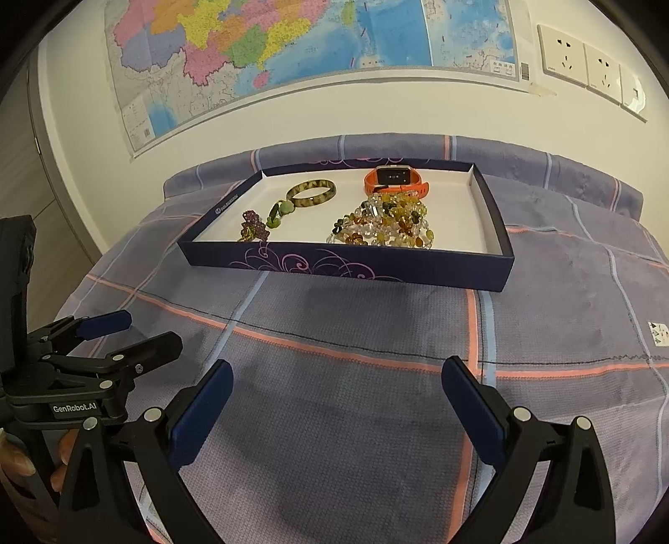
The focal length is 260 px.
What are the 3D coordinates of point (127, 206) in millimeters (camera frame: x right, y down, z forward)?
(-773, -307, 681)

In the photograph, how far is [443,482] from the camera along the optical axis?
85 millimetres

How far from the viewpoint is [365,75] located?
0.281 m

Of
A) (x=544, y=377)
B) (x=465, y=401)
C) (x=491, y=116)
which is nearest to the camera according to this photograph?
(x=465, y=401)

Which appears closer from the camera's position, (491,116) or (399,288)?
(399,288)

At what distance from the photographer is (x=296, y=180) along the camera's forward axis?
33.4 centimetres

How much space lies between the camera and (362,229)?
21.1 cm

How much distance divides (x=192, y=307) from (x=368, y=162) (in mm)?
261

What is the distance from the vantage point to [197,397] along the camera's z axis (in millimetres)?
75

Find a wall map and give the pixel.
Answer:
[293, 55]

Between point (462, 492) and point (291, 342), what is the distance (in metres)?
0.132

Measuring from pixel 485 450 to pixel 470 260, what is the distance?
0.115 meters

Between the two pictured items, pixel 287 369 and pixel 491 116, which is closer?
pixel 287 369

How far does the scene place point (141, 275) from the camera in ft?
0.844

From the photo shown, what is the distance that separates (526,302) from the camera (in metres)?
0.143

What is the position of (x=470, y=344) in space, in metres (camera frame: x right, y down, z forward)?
(0.079, 0.032, 0.134)

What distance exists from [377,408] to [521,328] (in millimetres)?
104

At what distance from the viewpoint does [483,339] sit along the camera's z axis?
134 mm
